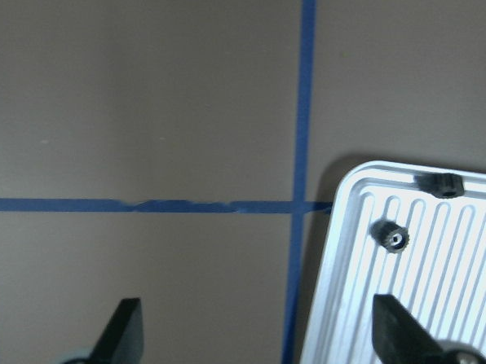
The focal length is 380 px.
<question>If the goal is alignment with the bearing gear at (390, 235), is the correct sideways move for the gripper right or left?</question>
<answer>Right</answer>
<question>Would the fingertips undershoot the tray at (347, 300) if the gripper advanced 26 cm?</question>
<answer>No</answer>
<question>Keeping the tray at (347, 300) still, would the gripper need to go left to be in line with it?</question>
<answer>No</answer>
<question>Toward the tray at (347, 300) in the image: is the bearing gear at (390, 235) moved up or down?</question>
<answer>Down</answer>
